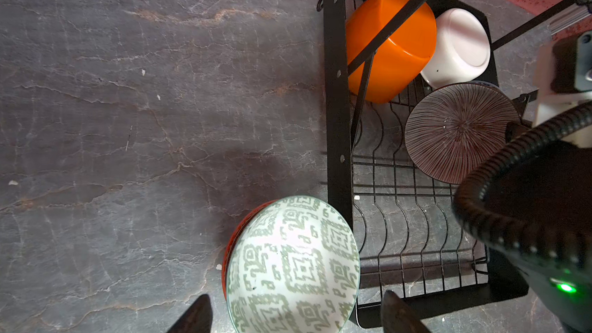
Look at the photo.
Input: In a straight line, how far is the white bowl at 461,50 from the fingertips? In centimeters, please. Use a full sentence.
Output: The straight-line distance between the gripper tips and the white bowl at 461,50 is 39.2 centimetres.
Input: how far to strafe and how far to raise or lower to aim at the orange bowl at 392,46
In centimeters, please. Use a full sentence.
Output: In the wrist camera view, aligning the jaws with the orange bowl at 392,46 takes a move of 10.1 centimetres to the right and 8.6 centimetres up.
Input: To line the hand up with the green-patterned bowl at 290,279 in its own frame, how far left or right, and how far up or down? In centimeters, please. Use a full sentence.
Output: The alignment correction needed for the green-patterned bowl at 290,279 in the tool frame is 0.5 centimetres to the left and 9.3 centimetres down.
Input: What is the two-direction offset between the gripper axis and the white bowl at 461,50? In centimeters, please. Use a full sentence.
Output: To center the white bowl at 461,50 on the tool axis, the gripper moves 23.2 centimetres to the right and 8.0 centimetres up.
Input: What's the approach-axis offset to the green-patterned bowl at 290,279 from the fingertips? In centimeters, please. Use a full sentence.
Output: In the gripper's forward direction, the gap from the tips to the green-patterned bowl at 290,279 measures 8.9 centimetres.
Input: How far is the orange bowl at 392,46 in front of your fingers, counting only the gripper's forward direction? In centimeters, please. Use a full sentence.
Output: Moving straight along its axis, the tool tip reaches the level of the orange bowl at 392,46 after 21.3 centimetres.
